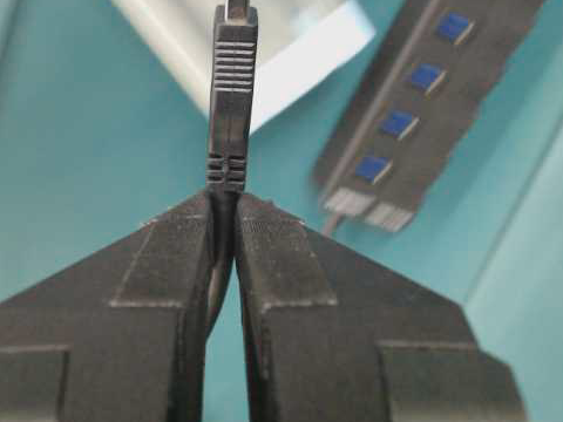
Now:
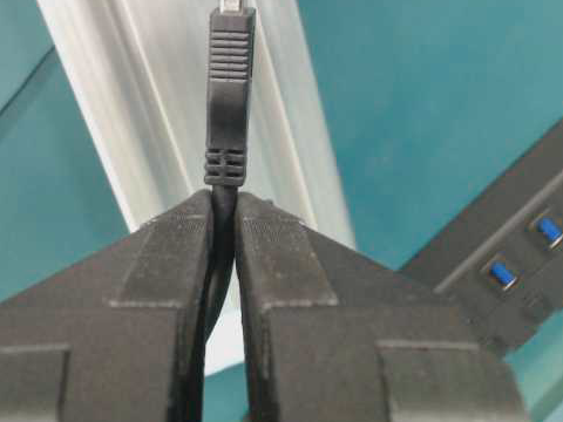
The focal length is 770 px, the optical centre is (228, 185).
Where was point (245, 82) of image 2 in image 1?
moved
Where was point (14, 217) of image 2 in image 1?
[60, 65]
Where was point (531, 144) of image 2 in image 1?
out of view
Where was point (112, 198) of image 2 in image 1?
[131, 27]
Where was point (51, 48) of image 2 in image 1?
out of view
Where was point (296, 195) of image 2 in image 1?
out of view
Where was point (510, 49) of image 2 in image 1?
out of view
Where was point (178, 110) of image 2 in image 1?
out of view
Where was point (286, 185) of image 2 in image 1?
out of view
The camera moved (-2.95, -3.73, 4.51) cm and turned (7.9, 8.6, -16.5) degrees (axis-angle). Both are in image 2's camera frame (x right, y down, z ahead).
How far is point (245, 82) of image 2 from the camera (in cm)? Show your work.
In image 1: it moved, so can't triangulate
Depth by eye ≈ 15.0 cm
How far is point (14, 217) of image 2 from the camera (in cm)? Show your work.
In image 1: (60, 65)
Lens distortion: small
Without the rotation = (60, 65) rotated by (-7.9, -8.6, 16.5) degrees = (-33, 108)
Parallax in y = 108 − 217 = -109 px
Pixels from centre = 108 − 185 = -77 px
Depth = (focal length × move down − pixels from centre × move ahead) ÷ parallax = (770 × (-3.73) − (-77) × 4.51) ÷ (-109) = (-2872.1 − (-347.27)) ÷ (-109) = -2524.83 ÷ (-109) = 23.2 cm
